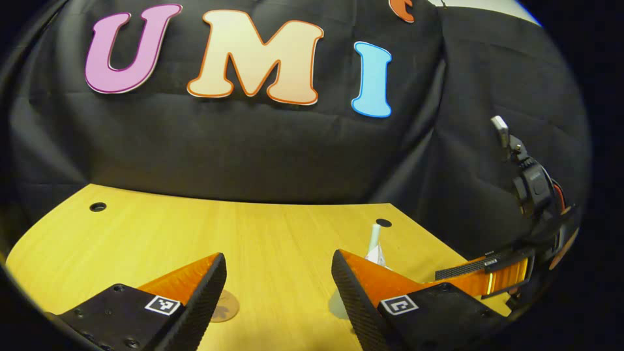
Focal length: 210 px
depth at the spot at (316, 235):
0.52 metres
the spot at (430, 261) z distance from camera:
0.46 metres
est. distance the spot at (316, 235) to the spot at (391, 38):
0.75 metres
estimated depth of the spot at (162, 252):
0.31 metres
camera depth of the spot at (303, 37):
0.44 metres
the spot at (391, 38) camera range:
0.53 metres
